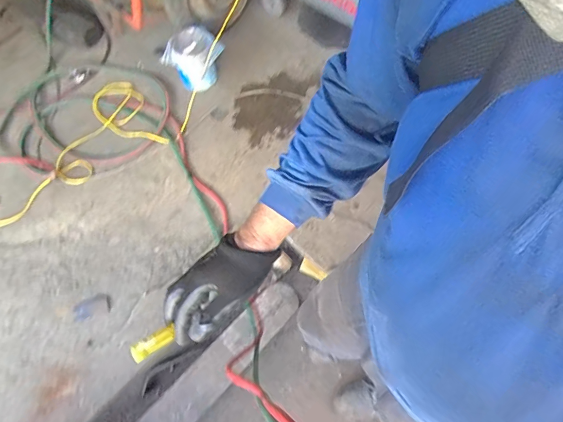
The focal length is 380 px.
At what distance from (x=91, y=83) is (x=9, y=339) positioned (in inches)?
46.56

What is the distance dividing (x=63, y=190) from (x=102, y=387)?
766 millimetres

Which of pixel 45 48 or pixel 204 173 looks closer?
pixel 204 173

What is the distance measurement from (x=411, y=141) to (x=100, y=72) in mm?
1989

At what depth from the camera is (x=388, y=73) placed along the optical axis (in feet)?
1.194

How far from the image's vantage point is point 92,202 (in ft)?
4.926

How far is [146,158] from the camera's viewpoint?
1.611m

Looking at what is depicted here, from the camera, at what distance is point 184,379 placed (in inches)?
47.47

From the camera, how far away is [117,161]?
1.605 metres

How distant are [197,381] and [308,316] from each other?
1.967 feet

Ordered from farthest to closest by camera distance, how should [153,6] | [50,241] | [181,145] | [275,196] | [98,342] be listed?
[153,6] > [181,145] > [50,241] > [98,342] > [275,196]

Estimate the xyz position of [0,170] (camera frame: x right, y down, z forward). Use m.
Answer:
(-1.081, -0.156, 1.474)

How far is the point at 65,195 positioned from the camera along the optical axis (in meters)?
1.505

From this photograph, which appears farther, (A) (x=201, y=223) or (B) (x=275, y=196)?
(A) (x=201, y=223)

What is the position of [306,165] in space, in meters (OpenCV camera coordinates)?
(0.029, -0.054, 0.455)

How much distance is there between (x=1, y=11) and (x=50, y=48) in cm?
35.6

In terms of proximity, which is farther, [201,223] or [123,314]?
[201,223]

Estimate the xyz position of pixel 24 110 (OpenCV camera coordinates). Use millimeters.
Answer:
(-1172, -457, 1745)

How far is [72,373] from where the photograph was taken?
1.217 meters

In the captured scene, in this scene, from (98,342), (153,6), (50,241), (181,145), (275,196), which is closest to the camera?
(275,196)

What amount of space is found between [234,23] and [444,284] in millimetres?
1906

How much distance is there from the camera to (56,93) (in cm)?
180.9

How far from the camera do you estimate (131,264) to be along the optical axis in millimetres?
1393
